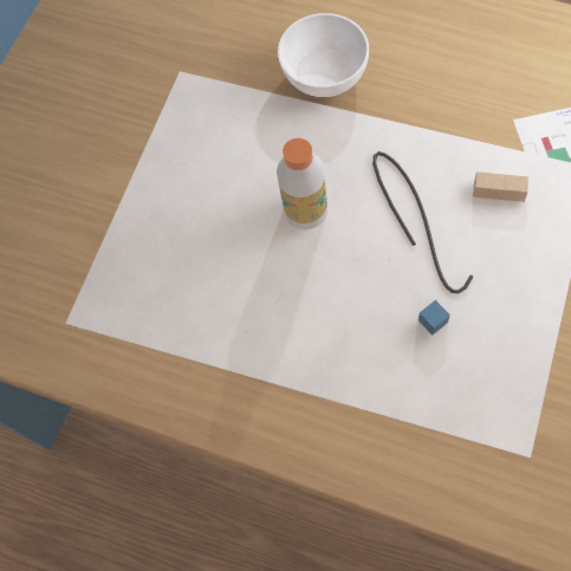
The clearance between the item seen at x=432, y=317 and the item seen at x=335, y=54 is 11.0 in.
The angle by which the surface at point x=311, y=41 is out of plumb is 35°.
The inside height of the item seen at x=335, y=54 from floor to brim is 1.6 in.
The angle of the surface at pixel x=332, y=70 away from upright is 90°.
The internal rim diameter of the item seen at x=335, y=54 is 4.0 in.
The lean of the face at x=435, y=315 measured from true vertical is 89°.
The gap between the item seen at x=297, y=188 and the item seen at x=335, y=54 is 4.3 in.
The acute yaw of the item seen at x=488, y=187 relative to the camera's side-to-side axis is 9°.
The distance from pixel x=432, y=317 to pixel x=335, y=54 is 14.5 in.
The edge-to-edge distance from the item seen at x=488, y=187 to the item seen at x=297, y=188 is 6.5 in.
